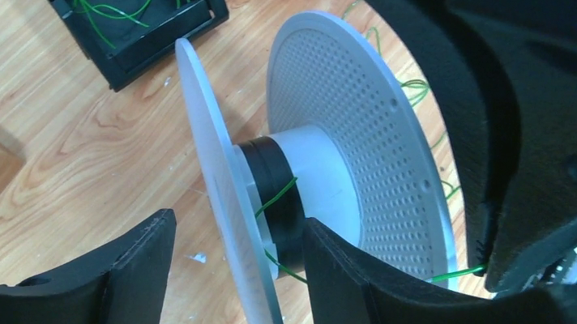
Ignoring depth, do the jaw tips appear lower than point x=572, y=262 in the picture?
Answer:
No.
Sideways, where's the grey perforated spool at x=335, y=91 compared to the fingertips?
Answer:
Approximately 4.3 centimeters right.
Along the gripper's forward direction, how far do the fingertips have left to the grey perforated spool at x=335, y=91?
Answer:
Approx. 5.1 centimeters.
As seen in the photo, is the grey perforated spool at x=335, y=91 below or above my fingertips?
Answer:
The grey perforated spool at x=335, y=91 appears above the fingertips in the photo.
